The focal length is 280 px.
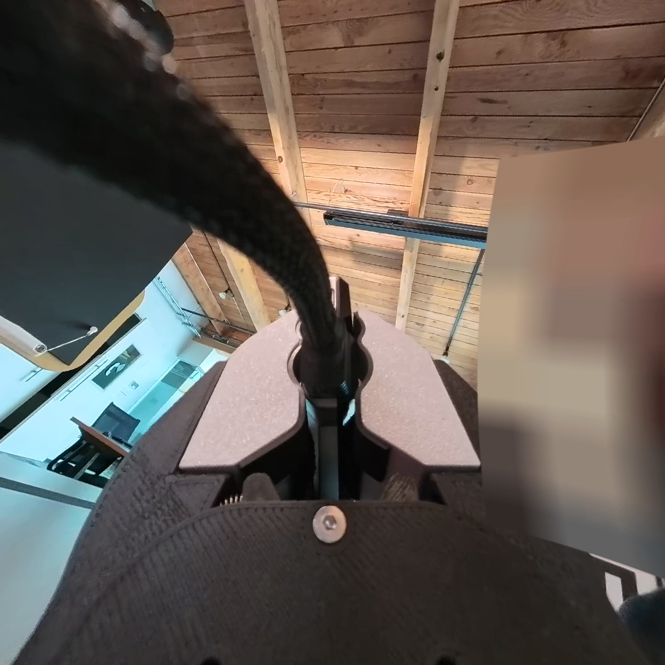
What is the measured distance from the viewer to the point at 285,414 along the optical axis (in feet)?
0.24

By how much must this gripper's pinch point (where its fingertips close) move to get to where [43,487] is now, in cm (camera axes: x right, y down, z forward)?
(-49.9, 27.7, 33.8)

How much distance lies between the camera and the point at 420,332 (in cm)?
370.6

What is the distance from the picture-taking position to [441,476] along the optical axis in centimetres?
6.1

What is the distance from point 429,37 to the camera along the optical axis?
1.78m

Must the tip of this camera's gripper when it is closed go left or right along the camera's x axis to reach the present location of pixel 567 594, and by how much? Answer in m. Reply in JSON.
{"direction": "right", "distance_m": 0.038}

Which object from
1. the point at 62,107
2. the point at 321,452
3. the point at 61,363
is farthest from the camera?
the point at 61,363

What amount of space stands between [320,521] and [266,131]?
3330 millimetres

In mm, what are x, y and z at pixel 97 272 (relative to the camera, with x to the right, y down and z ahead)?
(-421, -107, 498)

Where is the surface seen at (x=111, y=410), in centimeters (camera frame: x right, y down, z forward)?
(-214.3, 75.5, 269.9)

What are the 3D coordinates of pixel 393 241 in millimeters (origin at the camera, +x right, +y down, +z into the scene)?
(639, -952, 2933)

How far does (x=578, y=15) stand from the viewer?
149.1cm

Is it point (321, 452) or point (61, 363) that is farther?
point (61, 363)

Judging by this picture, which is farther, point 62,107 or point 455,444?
point 455,444

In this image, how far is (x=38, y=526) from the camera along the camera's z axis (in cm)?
33.9

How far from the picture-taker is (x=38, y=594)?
0.753 ft

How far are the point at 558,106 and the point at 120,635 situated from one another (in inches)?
105.58

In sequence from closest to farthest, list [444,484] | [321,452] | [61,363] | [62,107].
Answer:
[62,107] < [444,484] < [321,452] < [61,363]

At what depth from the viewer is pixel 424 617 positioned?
0.04 m

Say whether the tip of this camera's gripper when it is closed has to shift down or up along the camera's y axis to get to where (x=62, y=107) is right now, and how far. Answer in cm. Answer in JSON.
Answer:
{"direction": "up", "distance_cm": 1.7}

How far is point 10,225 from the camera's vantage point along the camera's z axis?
38.4 centimetres

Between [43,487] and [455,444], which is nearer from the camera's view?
[455,444]

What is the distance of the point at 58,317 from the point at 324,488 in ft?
1.83

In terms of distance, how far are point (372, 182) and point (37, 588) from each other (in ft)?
9.57

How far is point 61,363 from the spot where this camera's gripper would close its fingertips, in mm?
544

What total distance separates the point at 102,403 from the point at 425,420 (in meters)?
6.10

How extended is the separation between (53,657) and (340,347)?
7.9cm
